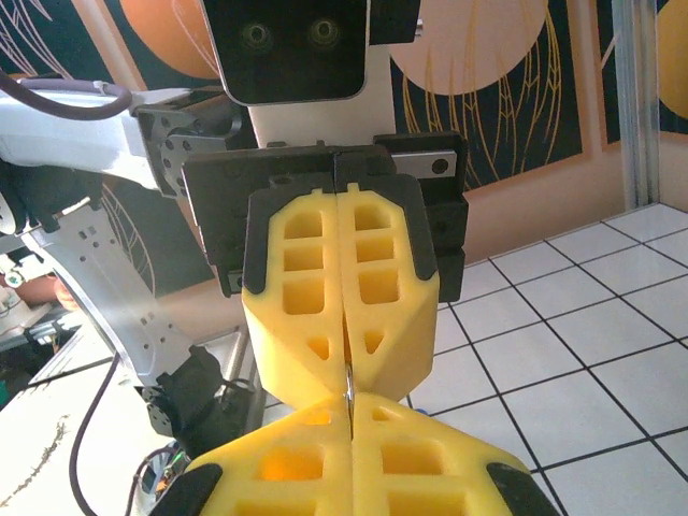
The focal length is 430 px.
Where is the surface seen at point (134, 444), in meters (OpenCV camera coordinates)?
(-0.309, 0.270, 0.623)

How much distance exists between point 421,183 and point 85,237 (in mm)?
371

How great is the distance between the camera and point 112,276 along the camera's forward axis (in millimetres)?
425

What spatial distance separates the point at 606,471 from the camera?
366 millimetres

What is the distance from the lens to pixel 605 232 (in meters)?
0.70

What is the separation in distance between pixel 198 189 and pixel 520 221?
74.6 centimetres

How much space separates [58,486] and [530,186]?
2.896ft

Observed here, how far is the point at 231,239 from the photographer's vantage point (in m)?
0.16

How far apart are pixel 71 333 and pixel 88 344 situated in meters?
0.22

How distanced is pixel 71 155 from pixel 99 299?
0.538 feet

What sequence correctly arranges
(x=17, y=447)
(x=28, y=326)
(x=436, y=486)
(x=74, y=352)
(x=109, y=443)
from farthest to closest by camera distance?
1. (x=28, y=326)
2. (x=74, y=352)
3. (x=17, y=447)
4. (x=109, y=443)
5. (x=436, y=486)

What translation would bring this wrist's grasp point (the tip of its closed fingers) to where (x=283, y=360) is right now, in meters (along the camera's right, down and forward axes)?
(-0.017, -0.011, 0.009)

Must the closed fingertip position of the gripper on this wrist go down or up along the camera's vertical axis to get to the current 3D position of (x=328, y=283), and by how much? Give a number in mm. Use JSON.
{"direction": "up", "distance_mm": 29}

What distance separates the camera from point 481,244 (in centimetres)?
79.8

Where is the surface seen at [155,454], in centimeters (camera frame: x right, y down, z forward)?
(-25.0, 25.5, 56.0)

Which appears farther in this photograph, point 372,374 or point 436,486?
point 372,374

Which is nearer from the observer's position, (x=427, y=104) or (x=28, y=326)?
(x=427, y=104)

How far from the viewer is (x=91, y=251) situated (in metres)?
0.41

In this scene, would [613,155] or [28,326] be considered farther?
[28,326]

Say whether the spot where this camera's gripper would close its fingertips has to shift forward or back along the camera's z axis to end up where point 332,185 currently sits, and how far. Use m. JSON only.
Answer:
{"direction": "forward", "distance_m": 0.043}

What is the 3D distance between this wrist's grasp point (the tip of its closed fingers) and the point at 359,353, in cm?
1.4

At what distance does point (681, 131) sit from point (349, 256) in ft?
2.56

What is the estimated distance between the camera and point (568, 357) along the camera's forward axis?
0.49 m

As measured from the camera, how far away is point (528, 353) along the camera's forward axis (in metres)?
0.52

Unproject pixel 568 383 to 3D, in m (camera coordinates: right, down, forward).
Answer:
(0.245, 0.132, 0.460)

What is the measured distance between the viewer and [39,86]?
1.084ft

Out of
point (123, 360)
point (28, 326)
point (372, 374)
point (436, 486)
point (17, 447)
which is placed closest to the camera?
point (436, 486)
